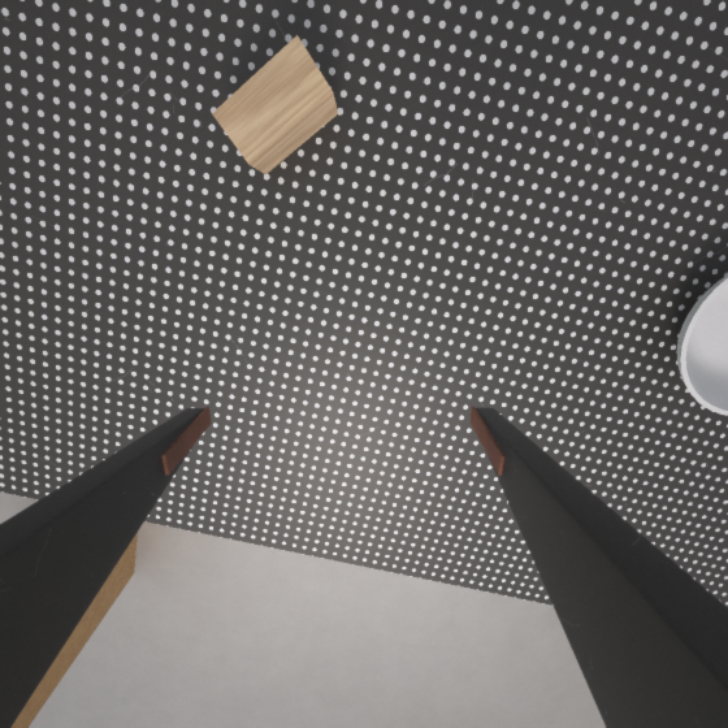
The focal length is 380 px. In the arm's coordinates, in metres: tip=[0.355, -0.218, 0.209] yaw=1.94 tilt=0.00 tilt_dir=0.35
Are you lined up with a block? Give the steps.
Block: at (277, 108)
Where the gripper would land: (351, 335)
Gap right in the image ~ -0.032 m
Gap up in the image ~ 0.120 m
Image right, in the arm's axes = (cos(yaw), sin(yaw)) = (cos(1.94), sin(1.94)) = (-0.361, 0.933)
Image up, in the arm's axes = (-sin(yaw), cos(yaw)) = (-0.933, -0.361)
Move = gap right * image right + gap up * image up = -0.032 * (-0.361, 0.933) + 0.120 * (-0.933, -0.361) = (-0.100, -0.073) m
Target = tip + move = (0.355, -0.218) + (-0.100, -0.073) = (0.255, -0.291) m
Length of the move = sqrt((-0.100)**2 + (-0.073)**2) = 0.124 m
Lined up (within 0.02 m)? 0.124 >= 0.02, so no
